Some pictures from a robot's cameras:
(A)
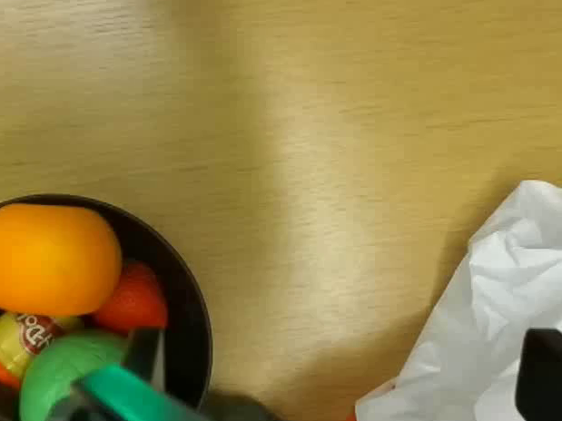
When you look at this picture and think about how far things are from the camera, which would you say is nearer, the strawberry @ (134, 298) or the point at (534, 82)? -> the strawberry @ (134, 298)
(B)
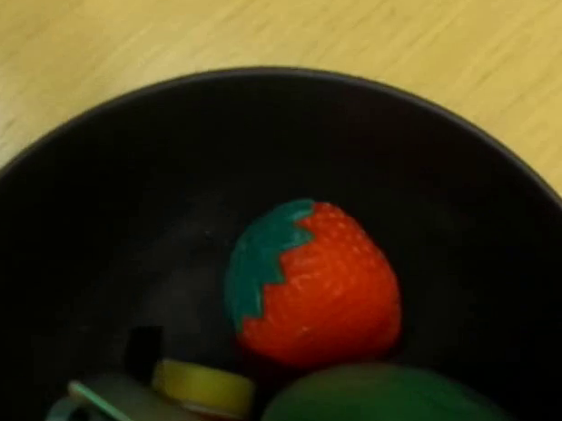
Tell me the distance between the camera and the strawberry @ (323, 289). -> about 0.174 m
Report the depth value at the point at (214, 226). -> about 0.191 m
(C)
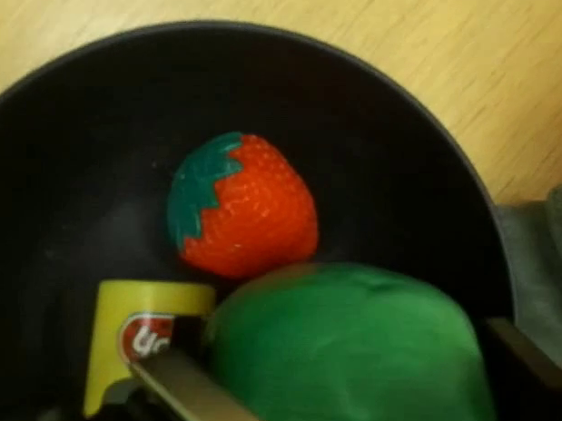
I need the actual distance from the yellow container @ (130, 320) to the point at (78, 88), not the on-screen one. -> about 0.068 m
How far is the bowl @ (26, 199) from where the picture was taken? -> about 0.190 m
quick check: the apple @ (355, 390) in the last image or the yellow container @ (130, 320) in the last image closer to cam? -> the apple
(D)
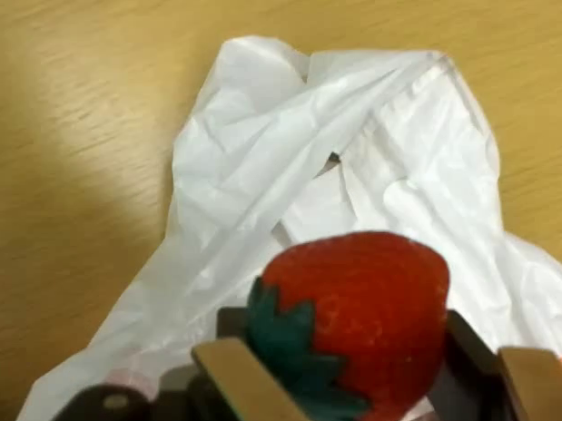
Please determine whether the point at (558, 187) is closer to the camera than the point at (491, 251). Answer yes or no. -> no
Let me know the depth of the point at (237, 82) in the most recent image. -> about 0.306 m
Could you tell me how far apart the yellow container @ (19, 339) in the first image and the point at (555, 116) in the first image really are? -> about 0.358 m
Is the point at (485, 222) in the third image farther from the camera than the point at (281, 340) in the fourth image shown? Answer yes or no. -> yes
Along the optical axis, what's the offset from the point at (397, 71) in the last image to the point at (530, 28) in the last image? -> about 0.099 m
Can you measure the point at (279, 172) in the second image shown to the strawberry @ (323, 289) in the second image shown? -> about 0.033 m
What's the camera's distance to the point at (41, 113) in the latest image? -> about 0.316 m
